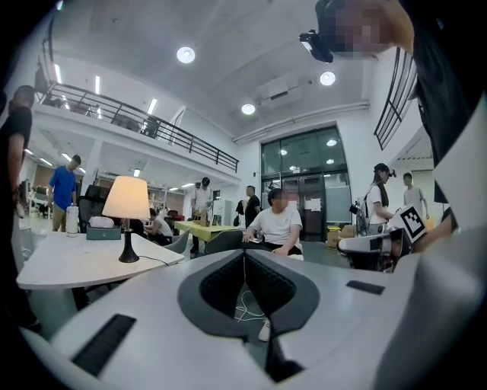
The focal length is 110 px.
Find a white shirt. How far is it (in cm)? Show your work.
Pixel: (275, 226)
Endpoints: (264, 234), (294, 208)
Span in the image = √((294 - 264)² + (234 - 208)²) = 40 px
Actual span ≈ 46.9 cm
Depth = focal length × actual span / span in the image = 110 × 46.9 / 40 = 129.0 cm
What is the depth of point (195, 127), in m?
4.044
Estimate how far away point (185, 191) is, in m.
7.331
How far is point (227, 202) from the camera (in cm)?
557.8
